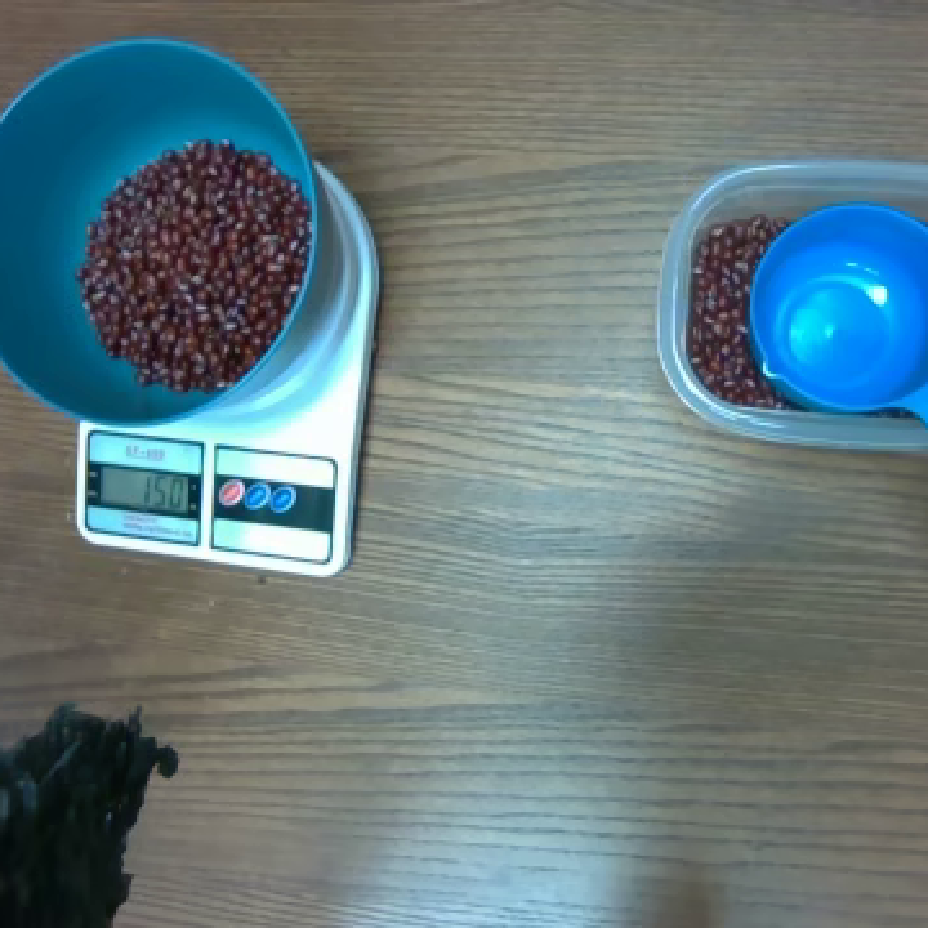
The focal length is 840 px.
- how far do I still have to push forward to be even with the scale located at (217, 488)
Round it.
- 0.32 m
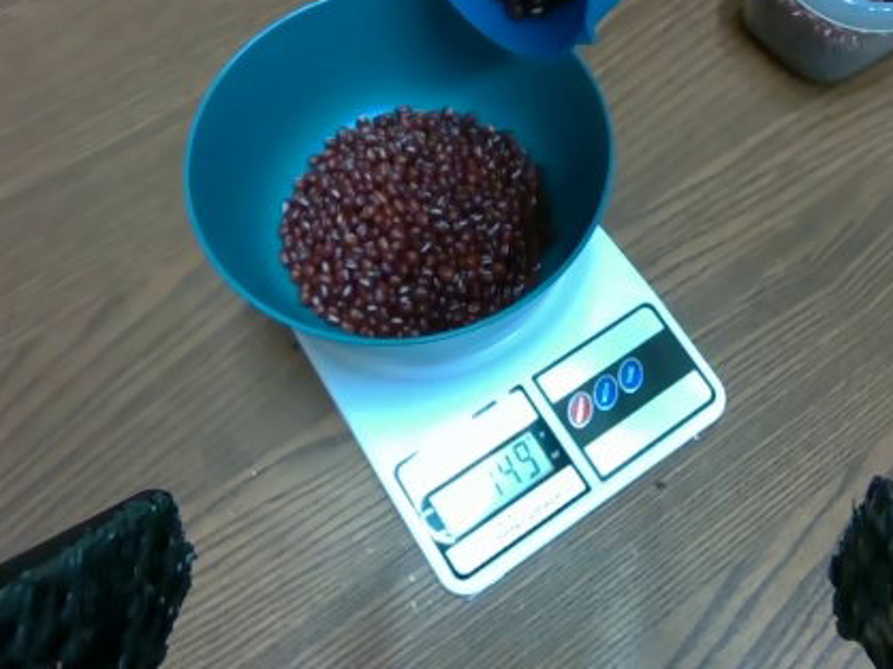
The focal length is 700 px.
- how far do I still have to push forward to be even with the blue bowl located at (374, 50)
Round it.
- 0.27 m
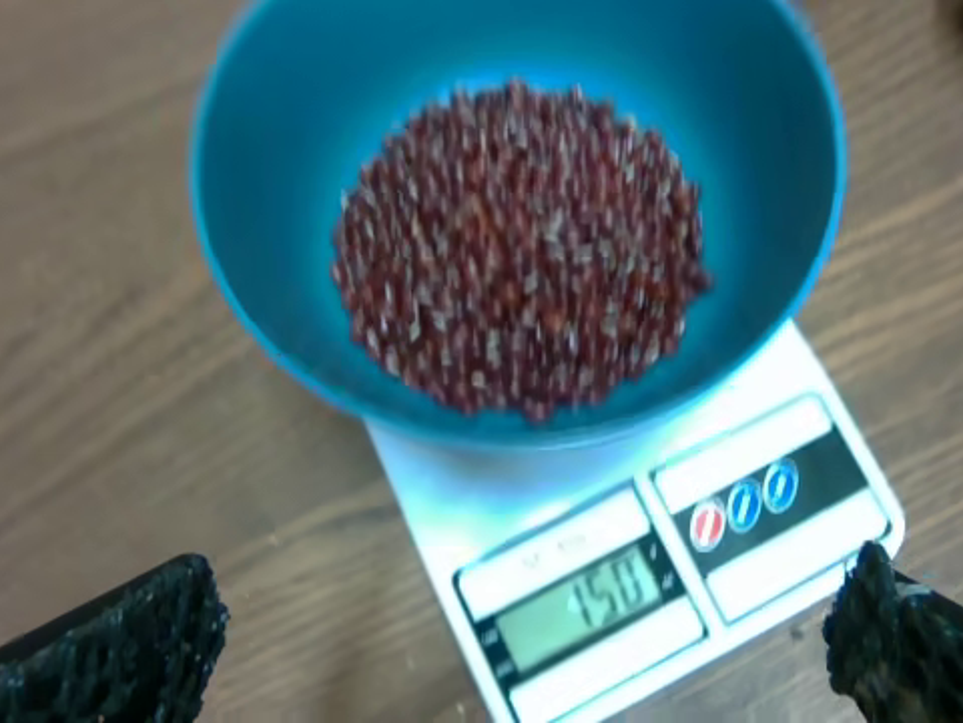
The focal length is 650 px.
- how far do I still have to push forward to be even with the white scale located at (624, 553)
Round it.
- 0.09 m
